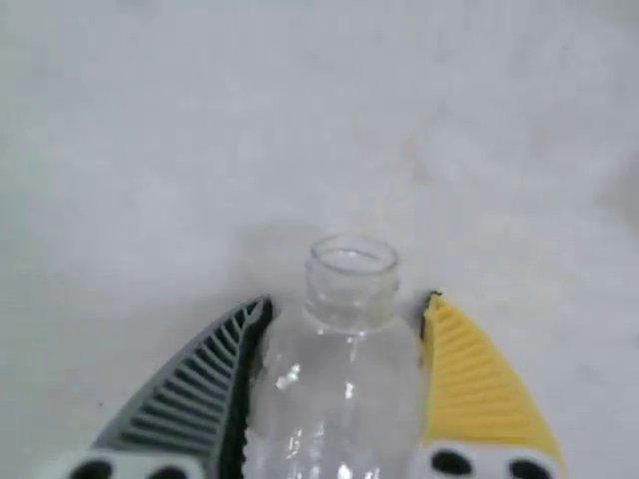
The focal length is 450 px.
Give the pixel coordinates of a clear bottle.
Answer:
(339, 378)

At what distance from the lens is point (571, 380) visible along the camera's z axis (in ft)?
0.472

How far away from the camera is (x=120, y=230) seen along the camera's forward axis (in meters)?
0.125

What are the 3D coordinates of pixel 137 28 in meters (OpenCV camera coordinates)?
(-0.042, -0.049, 0.105)

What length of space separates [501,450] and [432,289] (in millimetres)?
58

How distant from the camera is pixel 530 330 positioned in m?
0.136

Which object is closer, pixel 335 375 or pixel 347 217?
pixel 335 375

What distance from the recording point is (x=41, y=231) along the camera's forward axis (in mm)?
125

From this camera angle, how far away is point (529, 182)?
118 millimetres

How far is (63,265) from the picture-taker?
130 mm

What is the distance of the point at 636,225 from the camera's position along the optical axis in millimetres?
123

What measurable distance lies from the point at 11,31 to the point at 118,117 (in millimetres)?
30

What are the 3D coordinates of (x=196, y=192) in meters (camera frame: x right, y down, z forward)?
(-0.033, -0.013, 0.121)

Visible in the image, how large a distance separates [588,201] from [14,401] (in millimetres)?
188

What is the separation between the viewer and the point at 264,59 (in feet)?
0.352

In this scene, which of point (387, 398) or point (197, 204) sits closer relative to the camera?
point (387, 398)

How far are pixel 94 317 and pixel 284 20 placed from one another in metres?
0.101
